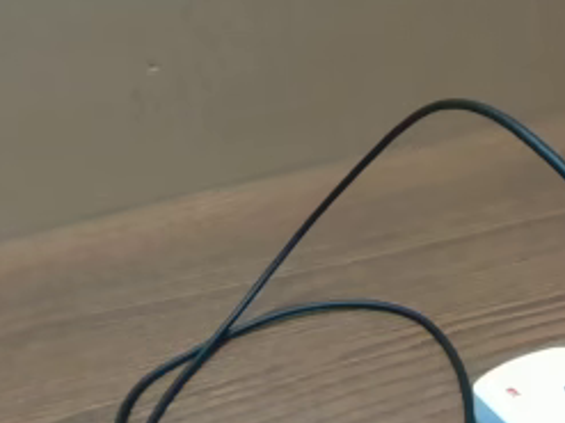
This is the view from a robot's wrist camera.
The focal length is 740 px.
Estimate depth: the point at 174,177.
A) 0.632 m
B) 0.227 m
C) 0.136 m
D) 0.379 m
A
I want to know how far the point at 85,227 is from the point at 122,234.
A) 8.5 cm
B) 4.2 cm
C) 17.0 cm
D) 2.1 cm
B
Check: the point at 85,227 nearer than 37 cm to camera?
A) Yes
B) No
B
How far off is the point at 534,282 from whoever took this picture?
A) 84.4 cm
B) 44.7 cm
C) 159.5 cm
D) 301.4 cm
B
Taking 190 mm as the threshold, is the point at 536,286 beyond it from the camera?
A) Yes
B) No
A
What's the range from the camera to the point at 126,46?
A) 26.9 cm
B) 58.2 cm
B
